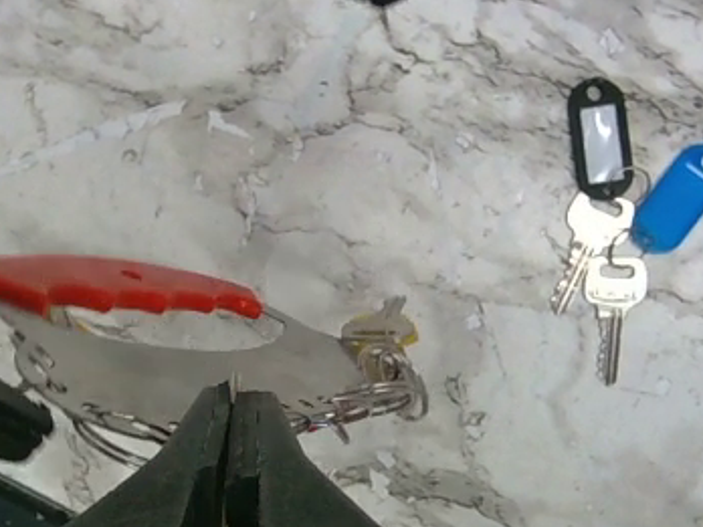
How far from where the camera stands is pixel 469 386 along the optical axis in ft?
1.092

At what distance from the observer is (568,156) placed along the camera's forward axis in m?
0.331

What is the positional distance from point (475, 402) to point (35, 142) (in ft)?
0.692

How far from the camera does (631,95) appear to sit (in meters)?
0.331

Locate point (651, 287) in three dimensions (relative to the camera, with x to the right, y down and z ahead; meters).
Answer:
(0.121, 0.010, 0.335)

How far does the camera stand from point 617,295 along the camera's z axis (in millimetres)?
333

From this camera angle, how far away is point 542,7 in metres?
0.328

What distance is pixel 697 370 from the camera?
1.109ft

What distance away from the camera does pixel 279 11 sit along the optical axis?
322 millimetres

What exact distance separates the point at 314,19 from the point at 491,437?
0.185m

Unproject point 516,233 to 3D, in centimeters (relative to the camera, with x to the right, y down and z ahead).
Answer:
(6.6, -1.2, 33.1)

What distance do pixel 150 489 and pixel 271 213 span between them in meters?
0.238

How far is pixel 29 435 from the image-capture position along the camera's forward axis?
0.347 feet

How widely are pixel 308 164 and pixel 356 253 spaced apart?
41 millimetres

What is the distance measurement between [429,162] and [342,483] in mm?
138

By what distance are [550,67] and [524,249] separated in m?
0.073

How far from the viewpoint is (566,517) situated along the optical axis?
1.109ft

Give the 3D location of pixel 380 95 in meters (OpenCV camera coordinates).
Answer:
(0.011, -0.067, 0.326)
